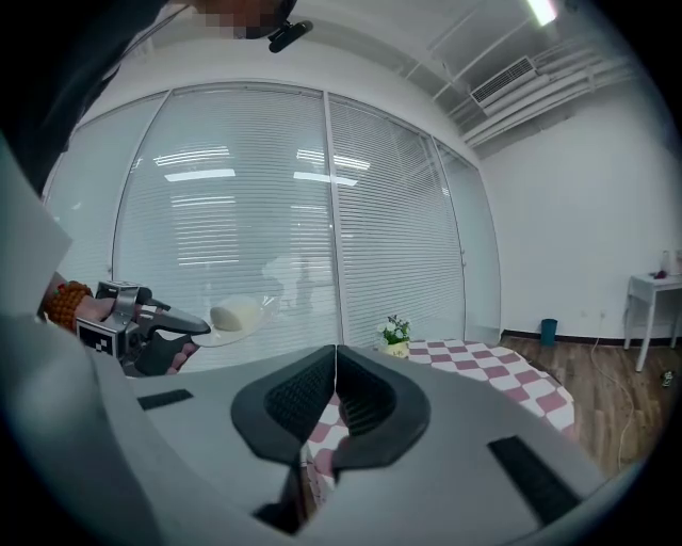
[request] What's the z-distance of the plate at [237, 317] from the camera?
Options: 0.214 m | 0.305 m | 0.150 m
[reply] 0.214 m
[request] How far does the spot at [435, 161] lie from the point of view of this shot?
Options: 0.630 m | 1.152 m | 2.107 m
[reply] 1.152 m
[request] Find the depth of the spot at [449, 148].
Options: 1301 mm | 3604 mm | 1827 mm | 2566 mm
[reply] 1301 mm
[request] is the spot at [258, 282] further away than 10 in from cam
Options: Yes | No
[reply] Yes
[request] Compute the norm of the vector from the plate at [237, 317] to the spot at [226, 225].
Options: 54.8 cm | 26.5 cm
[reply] 54.8 cm
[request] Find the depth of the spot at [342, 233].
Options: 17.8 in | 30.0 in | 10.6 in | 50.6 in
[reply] 30.0 in
